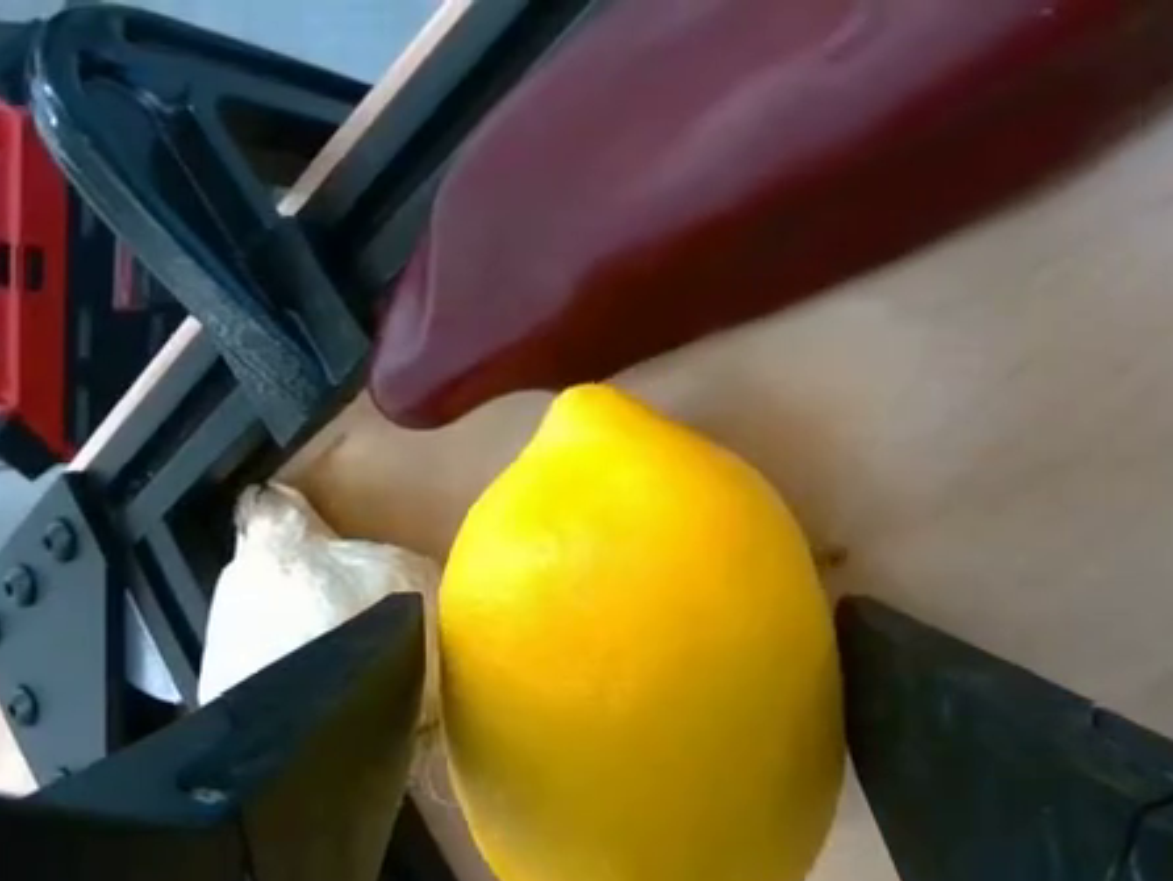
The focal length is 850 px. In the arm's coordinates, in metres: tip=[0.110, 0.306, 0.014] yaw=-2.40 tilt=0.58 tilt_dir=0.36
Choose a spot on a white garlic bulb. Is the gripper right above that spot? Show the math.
White garlic bulb: pixel (303, 593)
Spot straight below the gripper: (638, 630)
Error right in the image ≈ -0.047 m
Error up in the image ≈ 0.002 m
Image right, in the arm's axes = (cos(yaw), sin(yaw)) = (cos(-2.40), sin(-2.40)) = (-0.737, -0.675)
Image up, in the arm's axes = (-sin(yaw), cos(yaw)) = (0.675, -0.737)
Move = error right × image right + error up × image up = -0.047 × (-0.737, -0.675) + 0.002 × (0.675, -0.737) = (0.036, 0.030) m
Target = tip + move = (0.110, 0.306) + (0.036, 0.030) = (0.146, 0.336) m
Length of the move = √(0.036² + 0.030²) = 0.047 m
Lined up (within 0.02 m)? 0.047 ≥ 0.02, so no
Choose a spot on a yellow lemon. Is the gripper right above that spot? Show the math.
Yellow lemon: pixel (616, 593)
Spot straight below the gripper: (638, 630)
Error right in the image ≈ 0.005 m, ignoring height (the point only appears left of the landing spot because of the viewpoint)
Error up in the image ≈ 0.010 m
Image right, in the arm's axes = (cos(yaw), sin(yaw)) = (cos(-2.40), sin(-2.40)) = (-0.737, -0.675)
Image up, in the arm's axes = (-sin(yaw), cos(yaw)) = (0.675, -0.737)
Move = error right × image right + error up × image up = 0.005 × (-0.737, -0.675) + 0.010 × (0.675, -0.737) = (0.003, -0.011) m
Target = tip + move = (0.110, 0.306) + (0.003, -0.011) = (0.113, 0.295) m
Length of the move = √(0.003² + (-0.011)²) = 0.011 m
Lined up (within 0.02 m)? 0.011 < 0.02, so yes
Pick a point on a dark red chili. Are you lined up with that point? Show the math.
Dark red chili: pixel (766, 159)
Spot straight below the gripper: (638, 630)
Error right in the image ≈ 0.019 m
Error up in the image ≈ 0.055 m
Image right, in the arm's axes = (cos(yaw), sin(yaw)) = (cos(-2.40), sin(-2.40)) = (-0.737, -0.675)
Image up, in the arm's axes = (-sin(yaw), cos(yaw)) = (0.675, -0.737)
Move = error right × image right + error up × image up = 0.019 × (-0.737, -0.675) + 0.055 × (0.675, -0.737) = (0.023, -0.053) m
Target = tip + move = (0.110, 0.306) + (0.023, -0.053) = (0.133, 0.253) m
Length of the move = √(0.023² + (-0.053)²) = 0.058 m
Lined up (within 0.02 m)? 0.058 ≥ 0.02, so no
